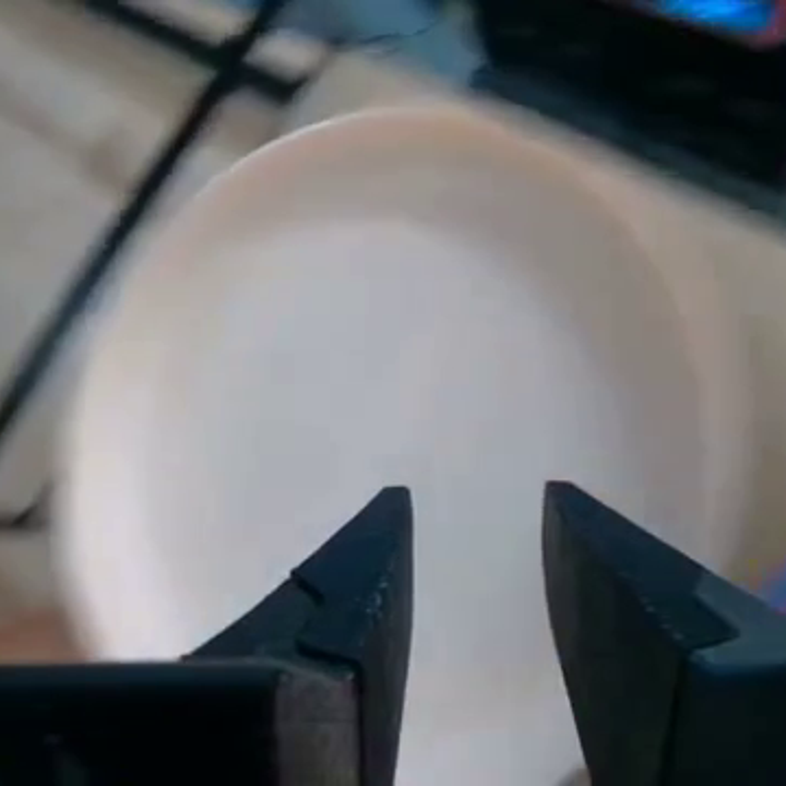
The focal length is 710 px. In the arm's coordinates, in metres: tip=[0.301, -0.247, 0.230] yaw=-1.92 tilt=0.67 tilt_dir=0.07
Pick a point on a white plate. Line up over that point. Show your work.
White plate: at (391, 319)
Going straight down, the gripper lands at: (552, 540)
Offset right in the image ~ -0.045 m
Offset up in the image ~ 0.067 m
Image right, in the arm's axes = (cos(yaw), sin(yaw)) = (cos(-1.92), sin(-1.92)) = (-0.342, -0.940)
Image up, in the arm's axes = (-sin(yaw), cos(yaw)) = (0.940, -0.342)
Move = offset right * image right + offset up * image up = -0.045 * (-0.342, -0.940) + 0.067 * (0.940, -0.342) = (0.078, 0.019) m
Goal = tip + move = (0.301, -0.247) + (0.078, 0.019) = (0.379, -0.228) m
Length of the move = sqrt(0.078**2 + 0.019**2) = 0.080 m
Lined up to begin with (within 0.02 m)? 0.080 >= 0.02, so no
